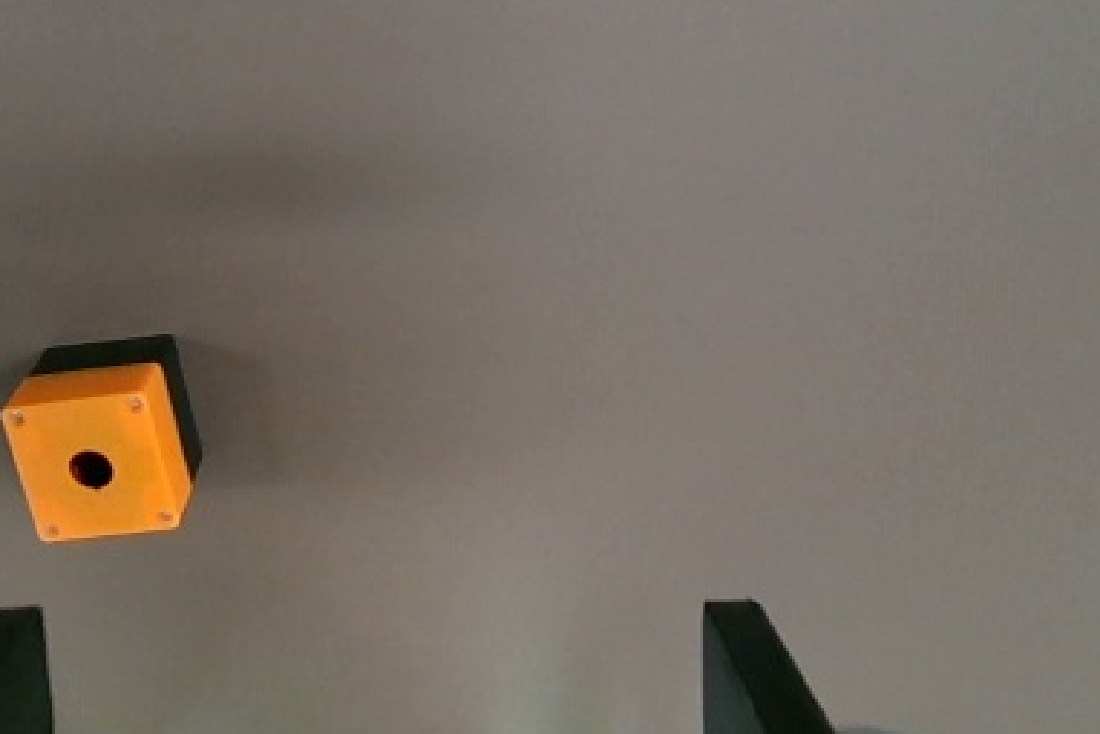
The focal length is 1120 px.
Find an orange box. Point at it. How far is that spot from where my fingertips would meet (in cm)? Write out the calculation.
Where the fingertips would meet: at (376, 623), depth ≈ 16.4 cm
Orange box: at (102, 430), depth ≈ 53.5 cm
Forward = object depth − fingertip depth = 53.5 − 16.4 = 37.1 cm
Right of the fingertips ≈ -15.6 cm
Down from the fingertips ≈ 4.3 cm
Straight-line distance = √(forward² + right² + down²) = √(37.1² + (-15.6)² + 4.3²) = 40.5 cm
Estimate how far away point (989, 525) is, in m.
0.63
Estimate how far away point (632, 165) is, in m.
0.55
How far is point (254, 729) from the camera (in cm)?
68.2
